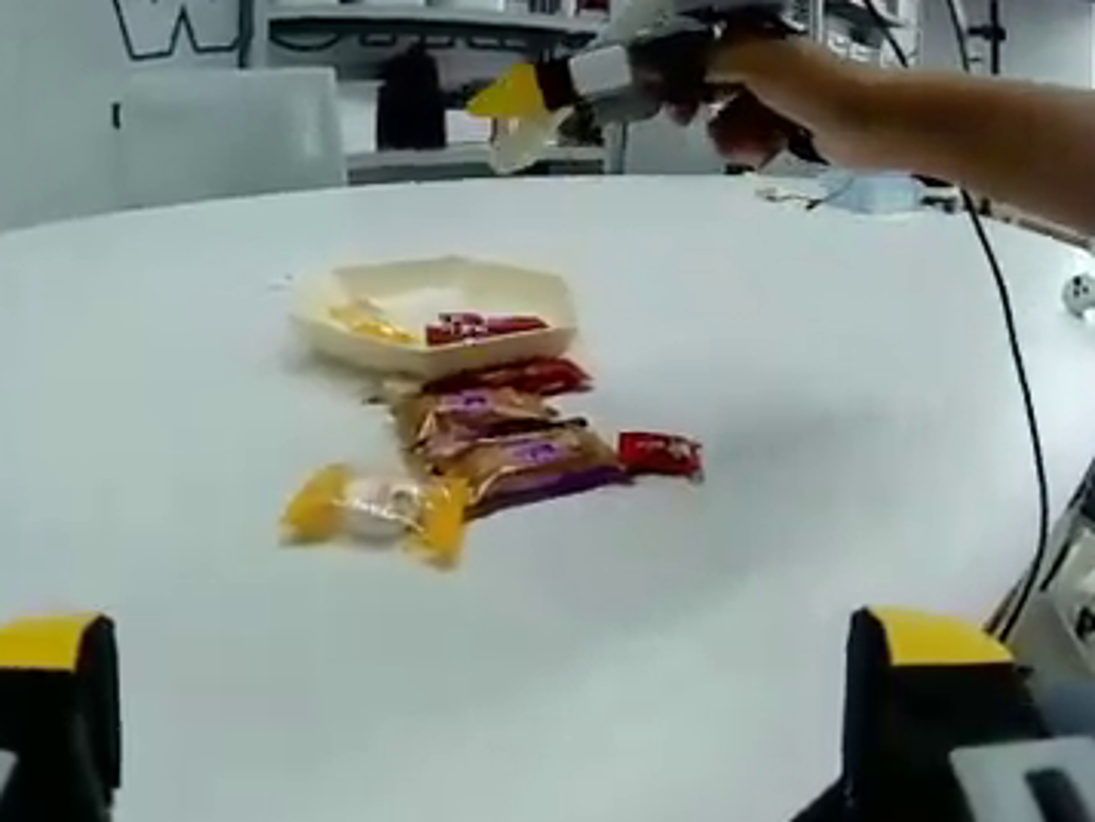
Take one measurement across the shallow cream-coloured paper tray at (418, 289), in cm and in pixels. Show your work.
Real size ≈ 20.5 cm
Edge pixels: (302, 329), (571, 307)
Size in pixels = sqrt((571 - 302)^2 + (329 - 307)^2) = 270 px
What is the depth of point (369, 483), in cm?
27.7
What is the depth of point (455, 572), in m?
0.25
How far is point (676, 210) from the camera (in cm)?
105.6
